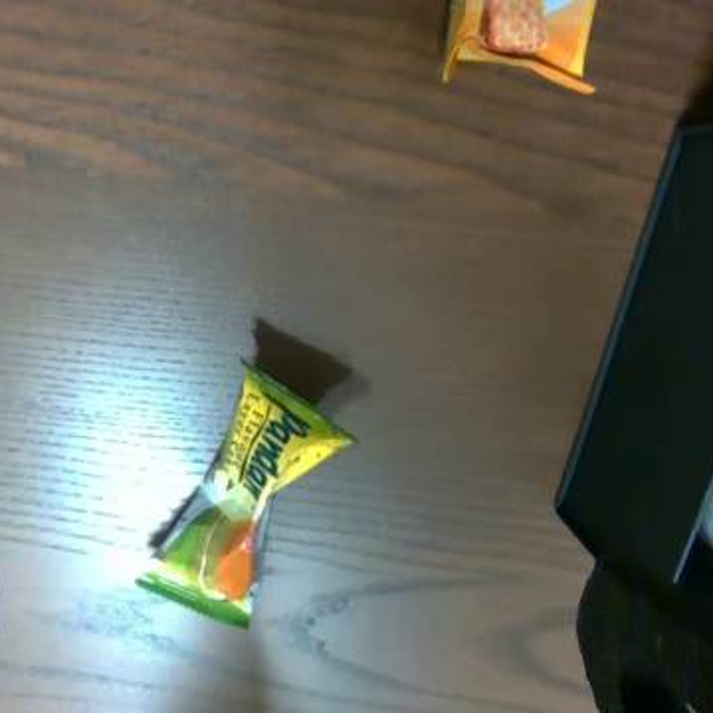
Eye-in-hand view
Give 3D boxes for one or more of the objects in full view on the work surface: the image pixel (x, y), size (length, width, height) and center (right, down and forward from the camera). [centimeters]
- yellow candy wrapper: [206, 563]; [11.5, 5.1, 3.7]; [-5.0, 6.4, 28.1] cm

